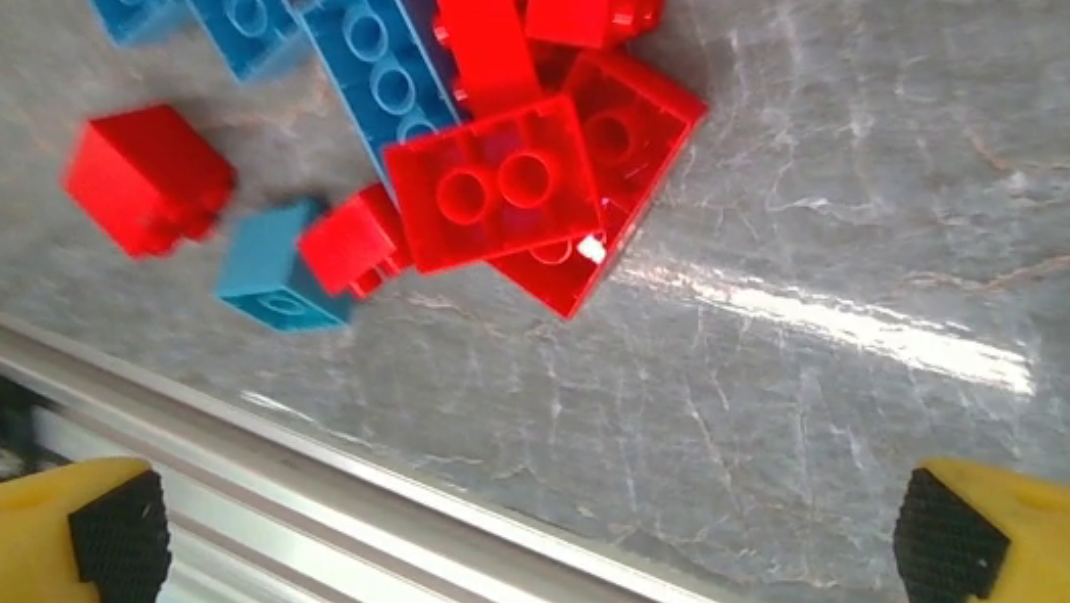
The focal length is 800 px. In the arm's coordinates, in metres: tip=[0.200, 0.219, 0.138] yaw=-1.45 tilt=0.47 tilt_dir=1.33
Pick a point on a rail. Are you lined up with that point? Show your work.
Rail: at (480, 571)
Spot straight below the gripper: (744, 201)
Error right in the image: about -0.080 m
Error up in the image: about -0.148 m
Image right, in the arm's axes = (cos(yaw), sin(yaw)) = (cos(-1.45), sin(-1.45)) = (0.121, -0.993)
Image up, in the arm's axes = (-sin(yaw), cos(yaw)) = (0.993, 0.121)
Move = error right * image right + error up * image up = -0.080 * (0.121, -0.993) + (-0.148) * (0.993, 0.121) = (-0.157, 0.062) m
Goal = tip + move = (0.200, 0.219) + (-0.157, 0.062) = (0.043, 0.281) m
Length of the move = sqrt((-0.157)^2 + 0.062^2) = 0.169 m
Lined up (within 0.02 m)? 0.169 >= 0.02, so no
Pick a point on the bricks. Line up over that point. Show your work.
Bricks: at (460, 101)
Spot straight below the gripper: (744, 201)
Error right in the image: about -0.068 m
Error up in the image: about 0.024 m
Image right, in the arm's axes = (cos(yaw), sin(yaw)) = (cos(-1.45), sin(-1.45)) = (0.121, -0.993)
Image up, in the arm's axes = (-sin(yaw), cos(yaw)) = (0.993, 0.121)
Move = error right * image right + error up * image up = -0.068 * (0.121, -0.993) + 0.024 * (0.993, 0.121) = (0.016, 0.070) m
Goal = tip + move = (0.200, 0.219) + (0.016, 0.070) = (0.216, 0.289) m
Length of the move = sqrt(0.016^2 + 0.070^2) = 0.072 m
Lined up before the move (within 0.02 m)? 0.072 >= 0.02, so no
